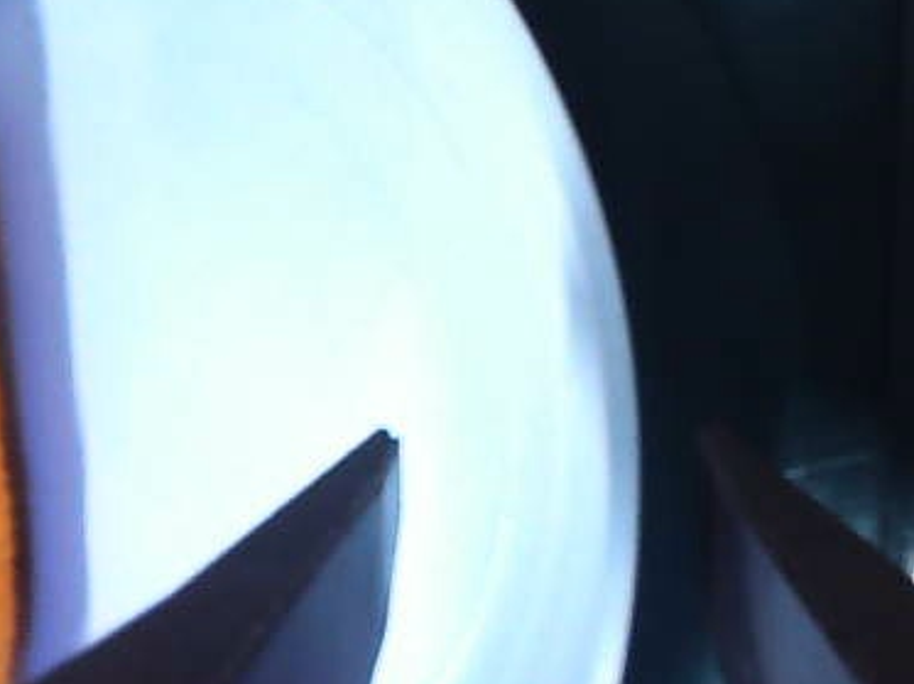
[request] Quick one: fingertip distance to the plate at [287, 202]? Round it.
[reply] 7 centimeters.
